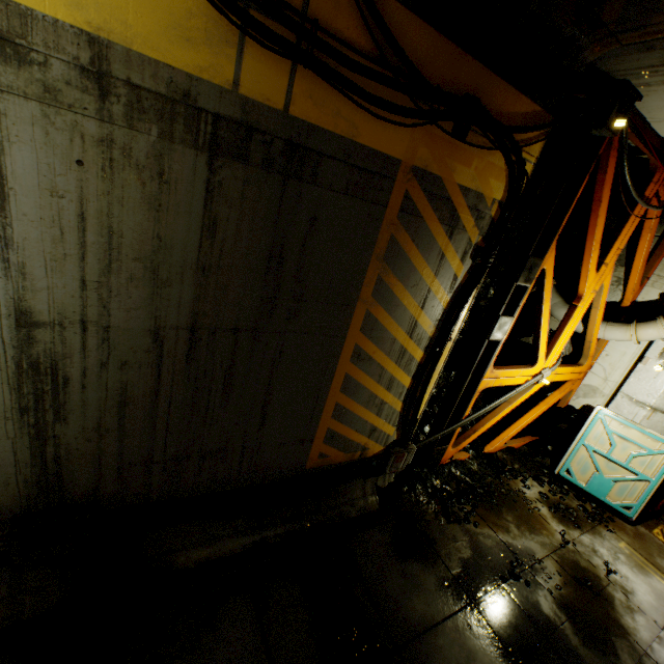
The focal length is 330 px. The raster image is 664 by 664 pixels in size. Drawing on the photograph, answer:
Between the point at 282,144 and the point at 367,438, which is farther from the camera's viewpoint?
the point at 367,438

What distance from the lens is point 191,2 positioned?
7.44 feet

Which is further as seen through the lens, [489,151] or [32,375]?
[489,151]

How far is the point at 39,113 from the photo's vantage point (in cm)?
218

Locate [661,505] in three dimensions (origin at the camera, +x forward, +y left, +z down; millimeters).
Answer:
(8297, -8232, 4343)

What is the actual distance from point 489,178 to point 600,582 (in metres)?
7.12

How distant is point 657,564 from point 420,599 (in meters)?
5.55

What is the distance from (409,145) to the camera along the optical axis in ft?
11.4

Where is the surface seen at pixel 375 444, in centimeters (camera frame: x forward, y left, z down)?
(573, -74, 194)

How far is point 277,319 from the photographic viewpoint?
12.2 ft

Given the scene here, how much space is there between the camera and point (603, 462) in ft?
25.5

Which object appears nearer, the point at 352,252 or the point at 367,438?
the point at 352,252

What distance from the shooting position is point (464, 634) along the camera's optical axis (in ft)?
14.8

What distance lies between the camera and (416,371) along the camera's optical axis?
5324mm

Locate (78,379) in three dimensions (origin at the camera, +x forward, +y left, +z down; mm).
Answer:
(3039, 2322, 432)

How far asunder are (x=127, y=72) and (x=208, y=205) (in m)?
0.97

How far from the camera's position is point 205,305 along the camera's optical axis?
3.27m

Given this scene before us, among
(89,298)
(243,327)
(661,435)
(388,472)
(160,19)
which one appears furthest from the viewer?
(661,435)

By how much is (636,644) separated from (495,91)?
26.3 ft

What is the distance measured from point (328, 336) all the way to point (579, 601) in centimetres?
610

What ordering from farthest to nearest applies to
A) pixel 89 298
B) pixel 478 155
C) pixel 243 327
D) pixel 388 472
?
pixel 388 472 > pixel 478 155 > pixel 243 327 > pixel 89 298

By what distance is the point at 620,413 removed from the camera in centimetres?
791

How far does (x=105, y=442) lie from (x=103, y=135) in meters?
2.86
